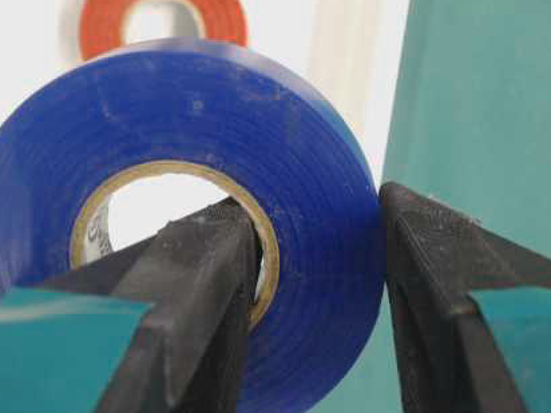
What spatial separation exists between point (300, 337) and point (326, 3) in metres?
0.28

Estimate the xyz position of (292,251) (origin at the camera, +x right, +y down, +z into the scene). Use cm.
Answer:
(0.3, 0.7, 13.6)

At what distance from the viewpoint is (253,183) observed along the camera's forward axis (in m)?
0.13

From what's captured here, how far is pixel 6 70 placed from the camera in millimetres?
407

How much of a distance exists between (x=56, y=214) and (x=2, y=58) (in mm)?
296

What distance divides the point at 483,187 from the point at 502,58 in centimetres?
6.1

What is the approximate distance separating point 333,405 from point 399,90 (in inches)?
6.08

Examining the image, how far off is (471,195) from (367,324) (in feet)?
0.89

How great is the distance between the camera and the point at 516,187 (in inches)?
15.61

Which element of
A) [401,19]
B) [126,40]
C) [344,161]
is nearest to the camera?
[344,161]

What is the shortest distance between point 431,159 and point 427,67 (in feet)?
0.14

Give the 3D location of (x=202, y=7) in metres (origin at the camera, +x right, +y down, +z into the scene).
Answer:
(-0.032, -0.088, 0.375)

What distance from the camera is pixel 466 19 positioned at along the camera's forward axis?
1.280 ft

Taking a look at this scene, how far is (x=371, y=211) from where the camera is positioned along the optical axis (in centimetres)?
13.3

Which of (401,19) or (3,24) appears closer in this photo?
(401,19)

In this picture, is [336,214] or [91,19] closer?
[336,214]

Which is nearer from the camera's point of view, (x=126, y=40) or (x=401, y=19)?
(x=401, y=19)

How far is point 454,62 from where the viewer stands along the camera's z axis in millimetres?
392

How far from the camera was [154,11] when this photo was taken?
38.9 centimetres

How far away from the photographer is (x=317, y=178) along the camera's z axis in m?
0.13

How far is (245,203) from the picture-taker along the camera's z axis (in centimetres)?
13.3

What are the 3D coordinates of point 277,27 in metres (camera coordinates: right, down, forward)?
(0.001, -0.084, 0.396)

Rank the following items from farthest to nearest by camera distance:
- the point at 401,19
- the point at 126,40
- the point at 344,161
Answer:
1. the point at 126,40
2. the point at 401,19
3. the point at 344,161
